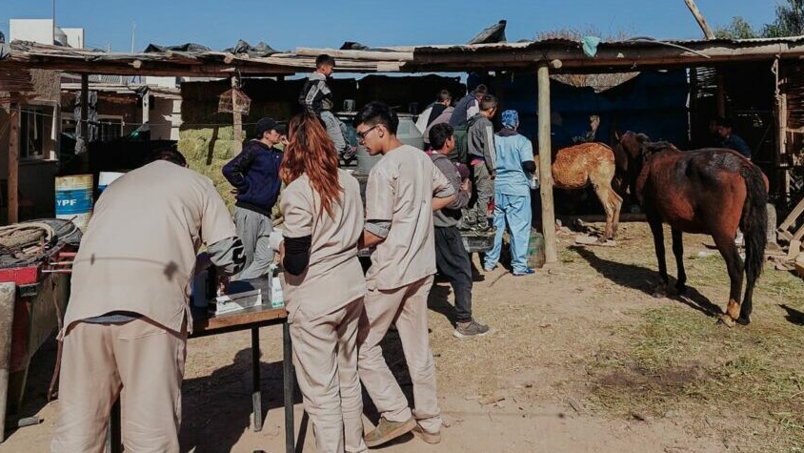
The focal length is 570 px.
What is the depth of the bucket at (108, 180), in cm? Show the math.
Edges: (98, 193), (123, 172)
Real span ~ 39.4 cm
Span in pixels = sqrt((123 - 98)**2 + (193 - 172)**2) = 33 px
Depth = focal length * real span / span in pixels = 570 * 39.4 / 33 = 680.5 cm
